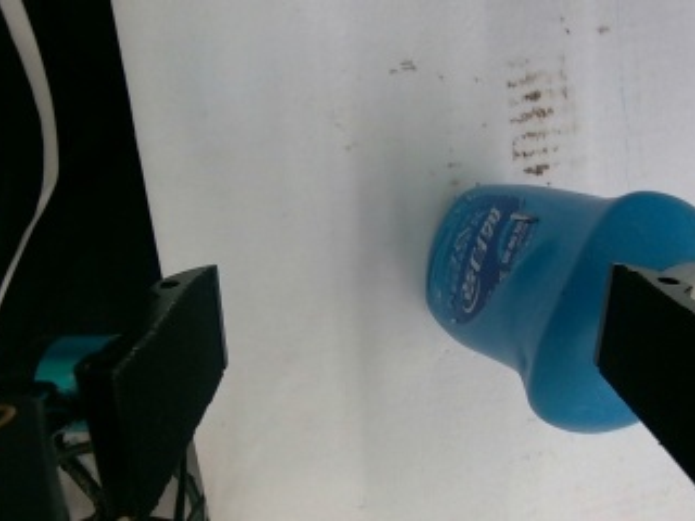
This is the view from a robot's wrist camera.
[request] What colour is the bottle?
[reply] The bottle is blue.
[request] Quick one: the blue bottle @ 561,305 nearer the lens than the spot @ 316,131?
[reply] Yes
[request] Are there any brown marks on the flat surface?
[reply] Yes, there are some brown marks on the surface.
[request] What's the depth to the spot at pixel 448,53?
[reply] Approx. 283 millimetres
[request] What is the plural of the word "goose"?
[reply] Geese
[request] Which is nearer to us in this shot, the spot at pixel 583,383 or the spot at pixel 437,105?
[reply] The spot at pixel 583,383
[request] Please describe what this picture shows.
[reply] A blue bottle with a label lies on a whitish surface with brown marks, with black gripper fingers at the left and right.
